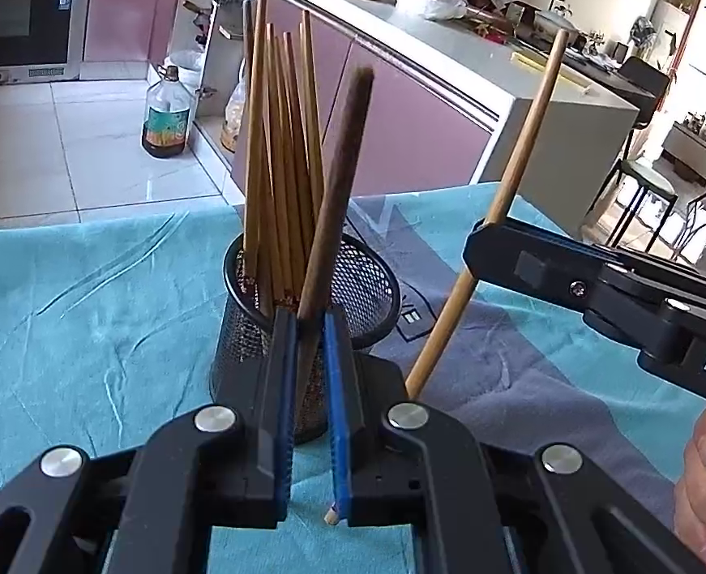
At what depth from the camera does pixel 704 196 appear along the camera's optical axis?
3.280m

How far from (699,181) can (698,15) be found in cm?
216.5

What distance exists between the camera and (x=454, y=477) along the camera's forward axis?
0.070 meters

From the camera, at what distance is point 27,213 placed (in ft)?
4.073

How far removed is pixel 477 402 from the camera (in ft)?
1.072

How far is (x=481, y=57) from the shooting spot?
0.828 meters

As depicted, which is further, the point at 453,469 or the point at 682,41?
the point at 682,41

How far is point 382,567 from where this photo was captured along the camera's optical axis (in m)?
0.227

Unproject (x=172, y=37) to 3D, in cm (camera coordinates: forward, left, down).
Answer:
(177.1, 74.4, -101.4)

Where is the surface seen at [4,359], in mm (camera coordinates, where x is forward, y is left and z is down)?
(227, 190, 50)

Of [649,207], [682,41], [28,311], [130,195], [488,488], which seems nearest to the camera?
[488,488]

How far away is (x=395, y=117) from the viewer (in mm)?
884

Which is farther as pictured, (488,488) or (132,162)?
(132,162)

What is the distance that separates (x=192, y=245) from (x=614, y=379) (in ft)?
1.199

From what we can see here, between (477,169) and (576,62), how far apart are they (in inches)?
57.48

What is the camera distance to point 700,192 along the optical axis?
3563 mm

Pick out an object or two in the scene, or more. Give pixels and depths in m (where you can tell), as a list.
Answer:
- dark brown chopstick (343,173)
- black mesh holder (371,291)
- oil bottle (166,113): 1.576 m
- light wooden chopstick (513,173)

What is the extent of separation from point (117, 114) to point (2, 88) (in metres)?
0.602
